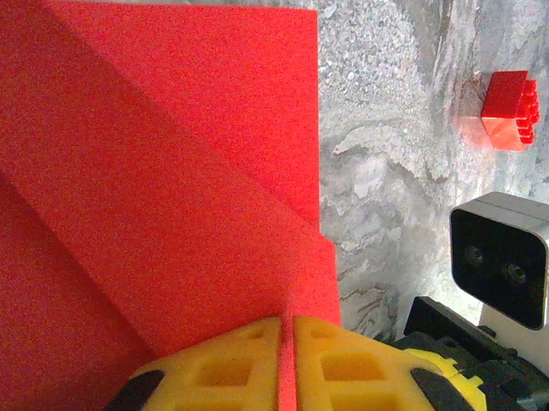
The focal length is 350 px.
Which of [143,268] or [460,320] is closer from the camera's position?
[143,268]

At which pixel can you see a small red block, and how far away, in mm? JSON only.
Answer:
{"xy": [506, 109], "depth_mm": 212}

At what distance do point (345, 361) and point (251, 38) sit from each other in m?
0.07

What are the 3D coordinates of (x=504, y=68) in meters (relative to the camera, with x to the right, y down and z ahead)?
(0.164, -0.098, 0.241)

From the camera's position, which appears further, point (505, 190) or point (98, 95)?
point (505, 190)

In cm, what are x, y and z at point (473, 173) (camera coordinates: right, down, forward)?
(13.8, -2.2, 23.6)

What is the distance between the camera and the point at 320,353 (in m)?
0.07

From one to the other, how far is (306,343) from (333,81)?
7.3cm

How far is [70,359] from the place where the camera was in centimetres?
6.1

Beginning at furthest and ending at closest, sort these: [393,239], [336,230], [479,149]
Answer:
[479,149] → [393,239] → [336,230]

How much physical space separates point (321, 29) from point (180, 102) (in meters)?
0.05

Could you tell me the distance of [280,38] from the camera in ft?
0.25

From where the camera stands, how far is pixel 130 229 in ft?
0.20

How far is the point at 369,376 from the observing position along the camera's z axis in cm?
6.9

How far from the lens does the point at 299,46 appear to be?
3.17 inches

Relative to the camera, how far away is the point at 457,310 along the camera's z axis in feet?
0.95

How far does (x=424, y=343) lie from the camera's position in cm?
15.1

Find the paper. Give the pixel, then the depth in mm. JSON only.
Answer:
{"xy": [161, 169], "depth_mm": 64}
